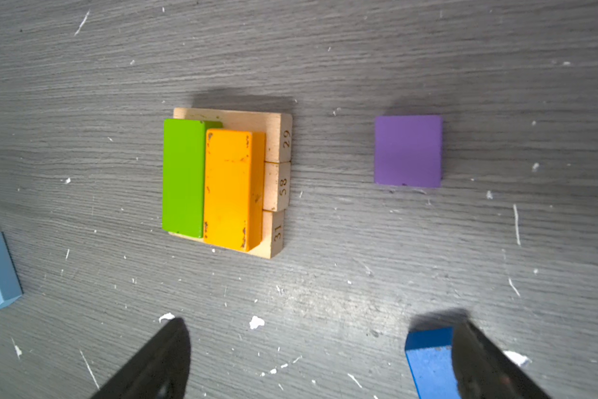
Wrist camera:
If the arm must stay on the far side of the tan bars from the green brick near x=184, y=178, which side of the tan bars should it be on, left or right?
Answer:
Right.
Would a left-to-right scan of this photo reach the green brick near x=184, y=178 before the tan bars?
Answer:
Yes.
